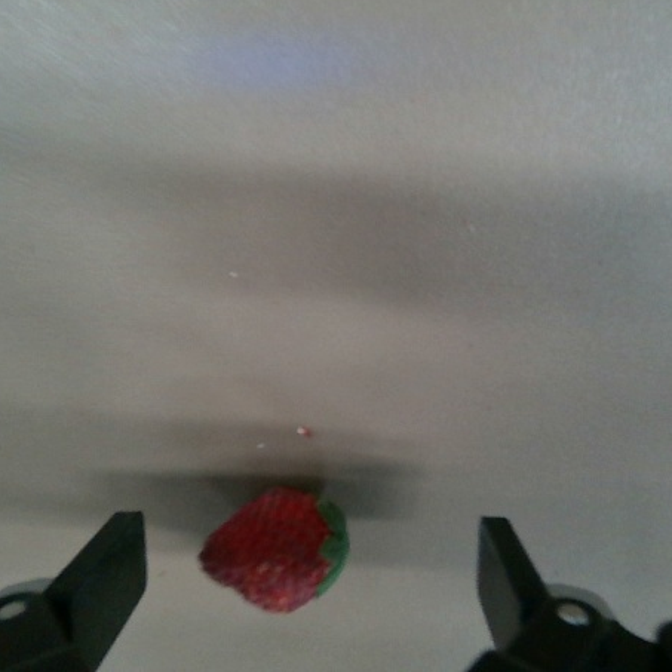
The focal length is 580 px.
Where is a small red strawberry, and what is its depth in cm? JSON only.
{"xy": [281, 549], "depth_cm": 14.7}
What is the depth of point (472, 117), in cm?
13.6
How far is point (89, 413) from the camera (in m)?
0.154
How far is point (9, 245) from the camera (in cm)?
13.8
